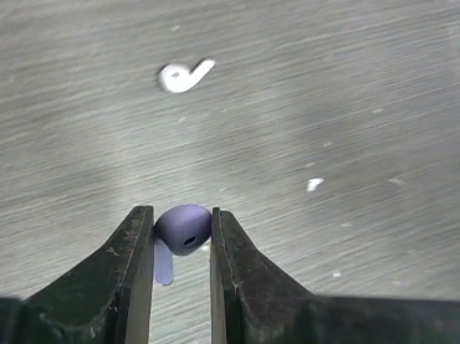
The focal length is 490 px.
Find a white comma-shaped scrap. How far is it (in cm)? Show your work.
Location: (185, 76)
Edge pixels: (158, 80), (207, 74)
Apparent size = sqrt((207 - 158)^2 + (80 - 74)^2) = 49 px
True size ≈ 2.9 cm
Depth = focal length * true size / apparent size = 490 * 2.9 / 49 = 29.0 cm
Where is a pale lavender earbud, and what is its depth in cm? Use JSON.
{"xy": [187, 229], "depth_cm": 13.8}
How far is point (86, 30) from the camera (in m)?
0.267
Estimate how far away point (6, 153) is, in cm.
25.7
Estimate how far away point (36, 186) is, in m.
0.262
